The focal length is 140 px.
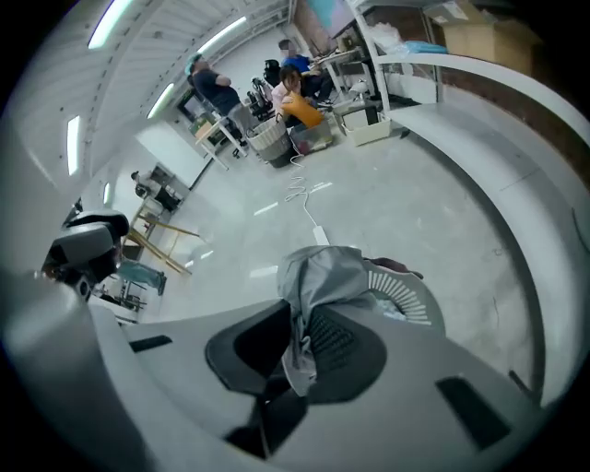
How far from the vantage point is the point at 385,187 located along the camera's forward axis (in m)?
0.69

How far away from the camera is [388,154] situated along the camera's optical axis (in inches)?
31.52

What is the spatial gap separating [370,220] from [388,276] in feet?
1.35

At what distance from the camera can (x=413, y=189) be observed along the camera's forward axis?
608 mm

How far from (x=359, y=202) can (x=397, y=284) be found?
0.54 m

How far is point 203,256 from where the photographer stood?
1.21 meters

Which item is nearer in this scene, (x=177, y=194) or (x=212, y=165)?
(x=177, y=194)

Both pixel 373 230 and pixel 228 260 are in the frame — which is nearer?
pixel 373 230

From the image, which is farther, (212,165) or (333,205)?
(212,165)

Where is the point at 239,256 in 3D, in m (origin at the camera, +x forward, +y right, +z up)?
(0.948, -0.440, -0.170)

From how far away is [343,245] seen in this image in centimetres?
64.8

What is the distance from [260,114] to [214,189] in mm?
2431

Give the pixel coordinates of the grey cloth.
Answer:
[327, 277]

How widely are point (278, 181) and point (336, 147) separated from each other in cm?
60.2

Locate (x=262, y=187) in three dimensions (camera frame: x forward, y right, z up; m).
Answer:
(1.313, -0.376, 0.453)

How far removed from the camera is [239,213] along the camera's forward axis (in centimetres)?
126.3

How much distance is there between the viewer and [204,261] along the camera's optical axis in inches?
45.72

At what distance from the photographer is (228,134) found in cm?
185.3
